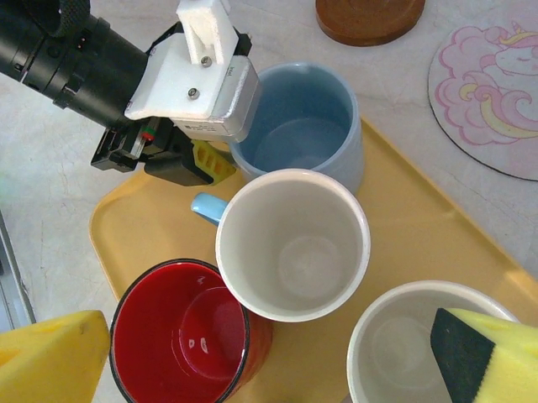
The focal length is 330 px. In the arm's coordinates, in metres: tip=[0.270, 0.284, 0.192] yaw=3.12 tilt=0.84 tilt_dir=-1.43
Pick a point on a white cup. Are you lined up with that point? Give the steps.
White cup: pixel (292, 245)
Going straight down, the gripper lands at: (296, 327)
Offset right in the image ≈ -0.012 m
Offset up in the image ≈ 0.064 m
Image right, in the arm's axes = (cos(yaw), sin(yaw)) = (cos(3.12), sin(3.12)) = (-1.000, 0.022)
Image up, in the arm's axes = (-sin(yaw), cos(yaw)) = (-0.022, -1.000)
Move = offset right × image right + offset up × image up = -0.012 × (-1.000, 0.022) + 0.064 × (-0.022, -1.000) = (0.011, -0.064) m
New position = tip + move = (0.270, 0.284) + (0.011, -0.064) = (0.281, 0.220) m
Distance to move = √(0.011² + (-0.064)²) = 0.065 m
Lined up (within 0.02 m)? 0.065 ≥ 0.02, so no
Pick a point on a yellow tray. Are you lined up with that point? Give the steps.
Yellow tray: pixel (145, 226)
Going straight down, the gripper lands at: (296, 327)
Offset right in the image ≈ -0.154 m
Offset up in the image ≈ 0.092 m
Image right, in the arm's axes = (cos(yaw), sin(yaw)) = (cos(3.12), sin(3.12)) = (-1.000, 0.022)
Image up, in the arm's axes = (-sin(yaw), cos(yaw)) = (-0.022, -1.000)
Move = offset right × image right + offset up × image up = -0.154 × (-1.000, 0.022) + 0.092 × (-0.022, -1.000) = (0.152, -0.095) m
New position = tip + move = (0.270, 0.284) + (0.152, -0.095) = (0.422, 0.189) m
Distance to move = √(0.152² + (-0.095)²) = 0.179 m
Lined up (within 0.02 m)? 0.179 ≥ 0.02, so no
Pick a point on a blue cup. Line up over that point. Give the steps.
Blue cup: pixel (307, 117)
Going straight down, the gripper lands at: (296, 327)
Offset right in the image ≈ 0.007 m
Offset up in the image ≈ 0.174 m
Image right, in the arm's axes = (cos(yaw), sin(yaw)) = (cos(3.12), sin(3.12)) = (-1.000, 0.022)
Image up, in the arm's axes = (-sin(yaw), cos(yaw)) = (-0.022, -1.000)
Move = offset right × image right + offset up × image up = 0.007 × (-1.000, 0.022) + 0.174 × (-0.022, -1.000) = (-0.011, -0.174) m
New position = tip + move = (0.270, 0.284) + (-0.011, -0.174) = (0.259, 0.110) m
Distance to move = √((-0.011)² + (-0.174)²) = 0.174 m
Already lined up (within 0.02 m)? 0.174 ≥ 0.02, so no
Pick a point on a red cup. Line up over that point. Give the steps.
Red cup: pixel (189, 344)
Going straight down, the gripper lands at: (296, 327)
Offset right in the image ≈ -0.097 m
Offset up in the image ≈ -0.012 m
Image right, in the arm's axes = (cos(yaw), sin(yaw)) = (cos(3.12), sin(3.12)) = (-1.000, 0.022)
Image up, in the arm's axes = (-sin(yaw), cos(yaw)) = (-0.022, -1.000)
Move = offset right × image right + offset up × image up = -0.097 × (-1.000, 0.022) + (-0.012) × (-0.022, -1.000) = (0.097, 0.010) m
New position = tip + move = (0.270, 0.284) + (0.097, 0.010) = (0.367, 0.294) m
Distance to move = √(0.097² + 0.010²) = 0.098 m
Already lined up (within 0.02 m)? 0.098 ≥ 0.02, so no
